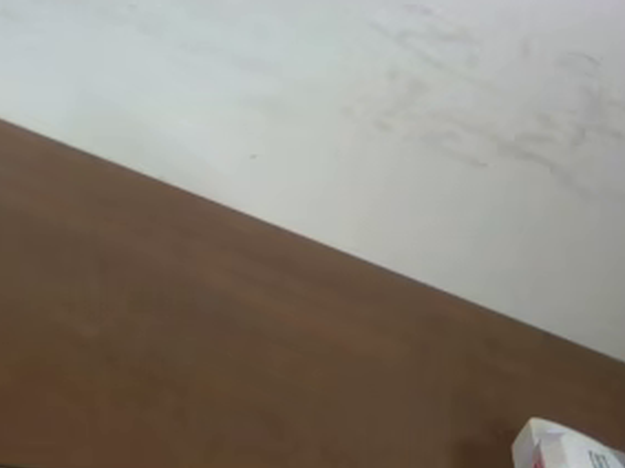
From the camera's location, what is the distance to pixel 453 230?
0.633 metres

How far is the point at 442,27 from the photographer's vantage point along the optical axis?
575mm

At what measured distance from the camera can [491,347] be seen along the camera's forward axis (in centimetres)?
58.5

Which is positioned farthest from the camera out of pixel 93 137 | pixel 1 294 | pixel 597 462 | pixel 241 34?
pixel 93 137

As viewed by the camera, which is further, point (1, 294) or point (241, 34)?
point (241, 34)

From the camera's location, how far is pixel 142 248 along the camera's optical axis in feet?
1.701

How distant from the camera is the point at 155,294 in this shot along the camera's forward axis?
0.469 m

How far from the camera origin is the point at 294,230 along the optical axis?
64.6 centimetres

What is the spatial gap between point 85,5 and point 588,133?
1.370 feet

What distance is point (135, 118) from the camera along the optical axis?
0.623 m

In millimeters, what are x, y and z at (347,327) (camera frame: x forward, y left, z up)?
(528, -23, -68)

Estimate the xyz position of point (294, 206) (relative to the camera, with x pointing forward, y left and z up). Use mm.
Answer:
(638, 18, 24)

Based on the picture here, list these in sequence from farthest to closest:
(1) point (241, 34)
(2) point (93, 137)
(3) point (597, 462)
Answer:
(2) point (93, 137), (1) point (241, 34), (3) point (597, 462)

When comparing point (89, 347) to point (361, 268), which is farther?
point (361, 268)

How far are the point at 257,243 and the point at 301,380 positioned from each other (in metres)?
0.177

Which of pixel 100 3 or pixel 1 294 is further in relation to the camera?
pixel 100 3

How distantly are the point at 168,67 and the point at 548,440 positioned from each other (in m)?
0.408

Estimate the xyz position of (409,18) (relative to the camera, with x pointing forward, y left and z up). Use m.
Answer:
(0.575, -0.071, 0.165)

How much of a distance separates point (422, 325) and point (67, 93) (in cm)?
36.3

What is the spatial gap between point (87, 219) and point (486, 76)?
12.83 inches

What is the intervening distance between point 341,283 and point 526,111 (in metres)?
0.195

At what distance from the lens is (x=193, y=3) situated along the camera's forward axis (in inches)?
22.98

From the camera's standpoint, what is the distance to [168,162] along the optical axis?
634 mm
